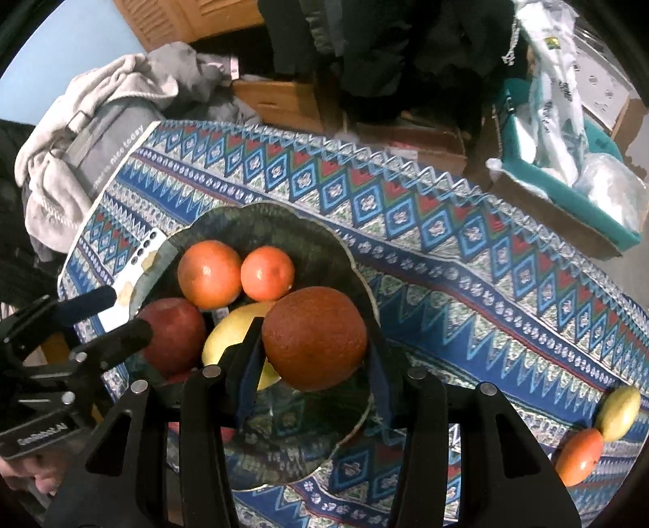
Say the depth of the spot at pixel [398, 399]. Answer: I'd say 3 in.
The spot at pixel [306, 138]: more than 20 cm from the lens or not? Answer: Yes
